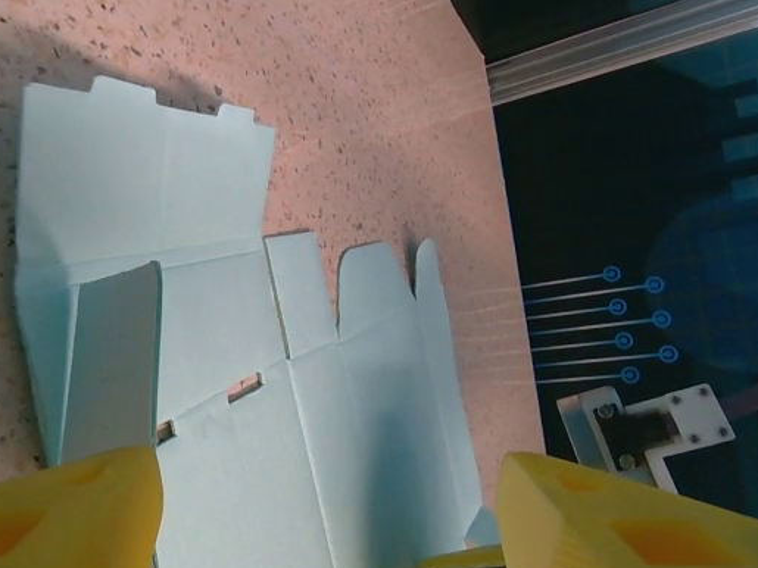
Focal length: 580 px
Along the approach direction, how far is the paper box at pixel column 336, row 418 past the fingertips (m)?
I'd say 0.114 meters.
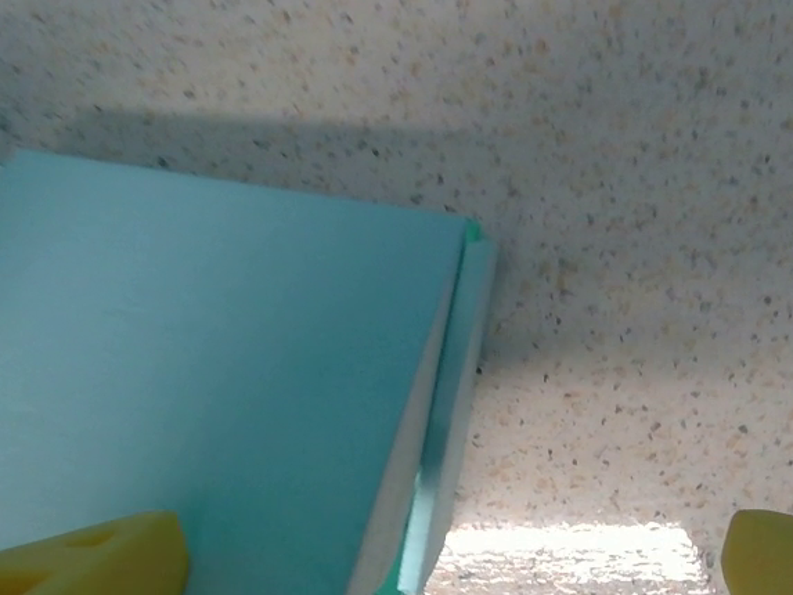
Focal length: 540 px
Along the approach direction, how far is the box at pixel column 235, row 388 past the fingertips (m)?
I'd say 0.031 meters.
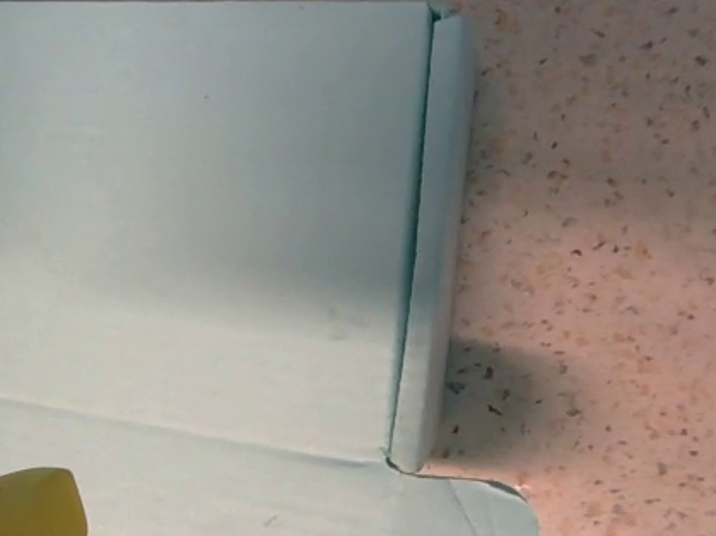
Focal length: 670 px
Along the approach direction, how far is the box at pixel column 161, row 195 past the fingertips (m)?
I'd say 0.083 meters.
